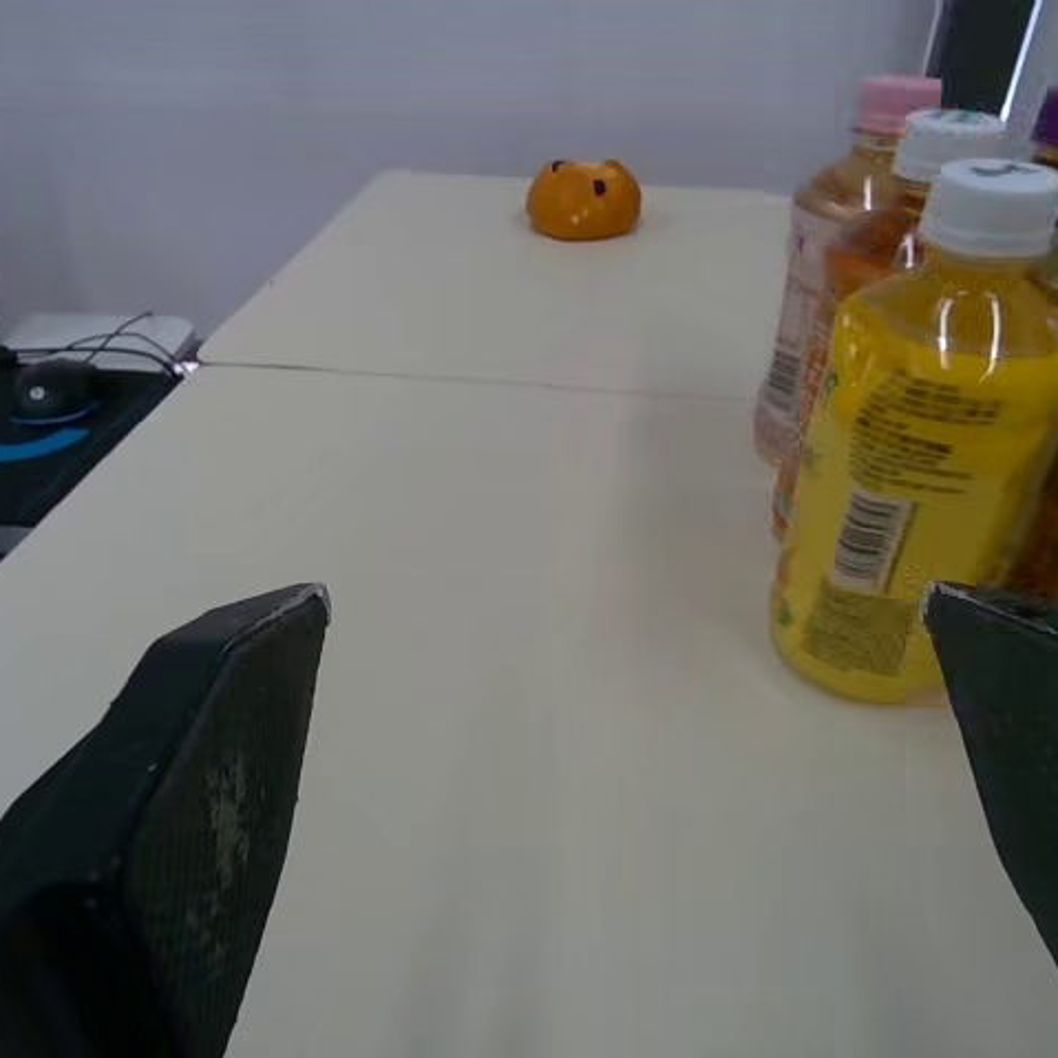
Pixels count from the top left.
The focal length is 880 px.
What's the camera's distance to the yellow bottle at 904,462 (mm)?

225 millimetres.

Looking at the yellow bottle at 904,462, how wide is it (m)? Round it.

0.06 metres.

